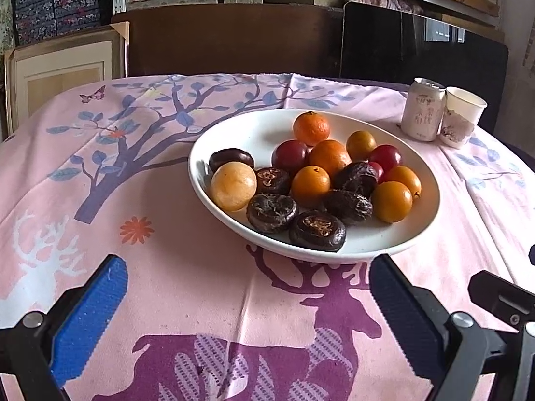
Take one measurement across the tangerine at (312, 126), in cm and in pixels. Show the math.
Real span ≈ 4.5 cm
Edges: (294, 136), (327, 120)
Span in pixels = √((327 − 294)² + (136 − 120)²) = 37 px
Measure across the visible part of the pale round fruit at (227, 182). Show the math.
Real span ≈ 3.5 cm
Edges: (214, 173), (250, 198)
Span in pixels = √((250 − 214)² + (198 − 173)²) = 44 px
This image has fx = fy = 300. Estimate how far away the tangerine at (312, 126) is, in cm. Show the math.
Depth = focal length × real span ÷ span in pixels = 300 × 4.5 ÷ 37 = 36.5 cm
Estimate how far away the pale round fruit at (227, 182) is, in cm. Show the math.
Depth = focal length × real span ÷ span in pixels = 300 × 3.5 ÷ 44 = 23.9 cm
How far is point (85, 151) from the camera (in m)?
0.35
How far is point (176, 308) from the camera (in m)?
0.19
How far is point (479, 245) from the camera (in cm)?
22.7
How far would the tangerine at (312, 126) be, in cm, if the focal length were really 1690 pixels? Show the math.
Depth = focal length × real span ÷ span in pixels = 1690 × 4.5 ÷ 37 = 205.5 cm
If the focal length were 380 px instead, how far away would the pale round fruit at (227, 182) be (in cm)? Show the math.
Depth = focal length × real span ÷ span in pixels = 380 × 3.5 ÷ 44 = 30.2 cm
